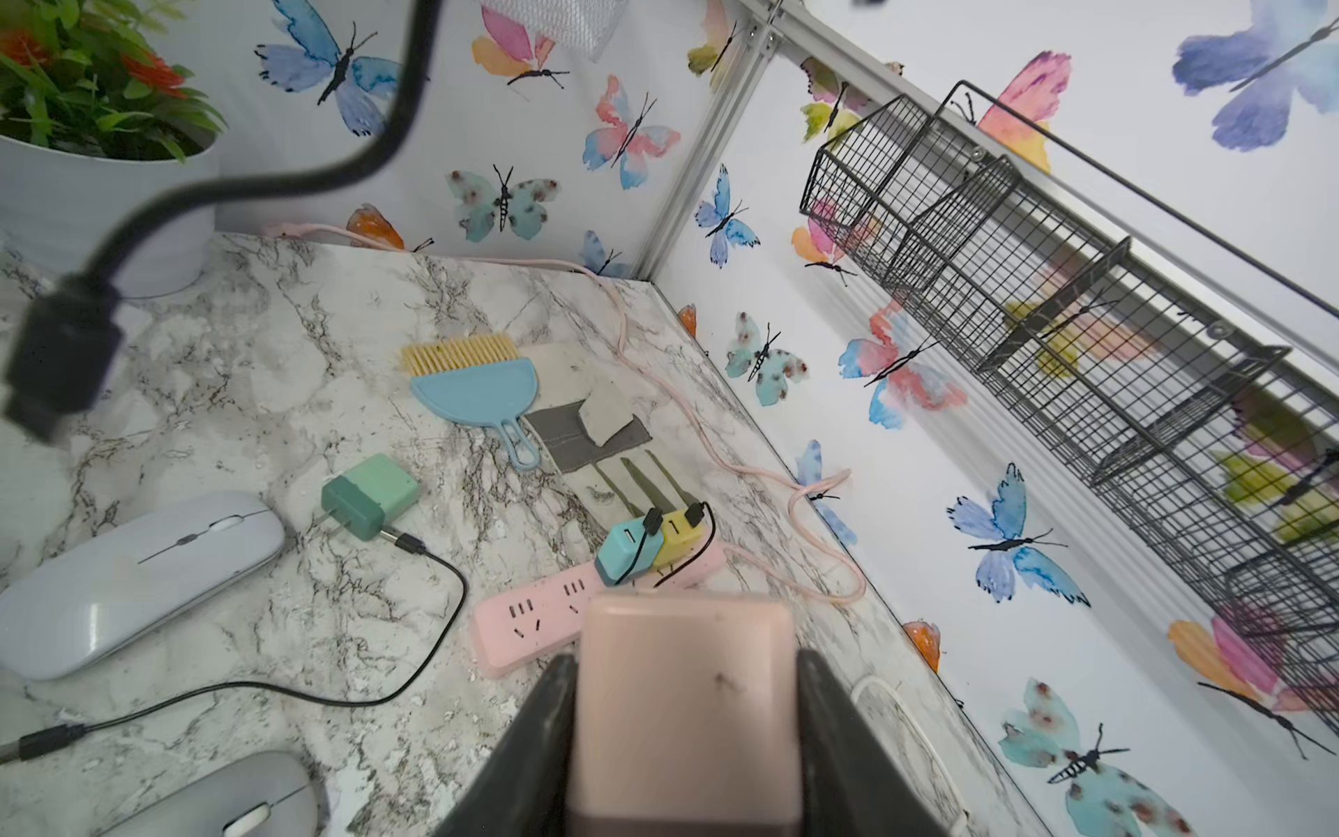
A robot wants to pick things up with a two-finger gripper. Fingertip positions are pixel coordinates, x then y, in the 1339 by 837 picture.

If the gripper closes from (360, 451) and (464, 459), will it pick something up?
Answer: No

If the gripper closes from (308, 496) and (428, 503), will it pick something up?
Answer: Yes

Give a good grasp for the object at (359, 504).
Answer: [[345, 550], [424, 488]]

